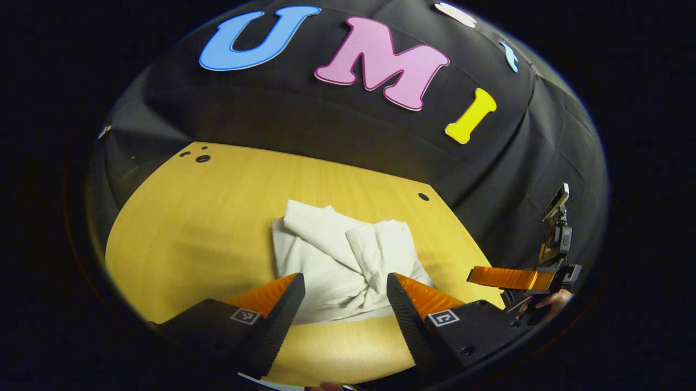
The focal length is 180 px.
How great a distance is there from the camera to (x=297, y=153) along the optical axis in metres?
0.566

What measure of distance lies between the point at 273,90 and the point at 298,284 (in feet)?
1.648

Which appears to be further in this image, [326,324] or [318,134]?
[318,134]

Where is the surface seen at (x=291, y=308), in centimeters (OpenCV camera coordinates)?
(-4.1, 9.2, 9.9)

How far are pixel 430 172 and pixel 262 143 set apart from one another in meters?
0.690

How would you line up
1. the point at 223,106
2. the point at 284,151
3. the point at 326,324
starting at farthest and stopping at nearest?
1. the point at 284,151
2. the point at 223,106
3. the point at 326,324

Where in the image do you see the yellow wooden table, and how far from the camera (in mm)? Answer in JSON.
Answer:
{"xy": [207, 228], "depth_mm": 266}

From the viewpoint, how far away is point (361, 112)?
0.456m

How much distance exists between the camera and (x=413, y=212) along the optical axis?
55.3cm

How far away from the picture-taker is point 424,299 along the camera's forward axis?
91mm

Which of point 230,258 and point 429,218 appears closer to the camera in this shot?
point 230,258

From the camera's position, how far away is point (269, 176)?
474 millimetres

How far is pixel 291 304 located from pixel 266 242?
235 mm

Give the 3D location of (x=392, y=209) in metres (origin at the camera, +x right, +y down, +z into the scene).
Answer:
(0.139, 0.039, 0.528)

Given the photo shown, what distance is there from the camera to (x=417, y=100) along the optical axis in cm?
42.2

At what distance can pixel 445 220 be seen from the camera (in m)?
0.590

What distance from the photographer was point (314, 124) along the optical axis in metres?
0.475

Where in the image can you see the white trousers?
[348, 257]

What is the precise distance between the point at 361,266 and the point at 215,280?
10.09 inches
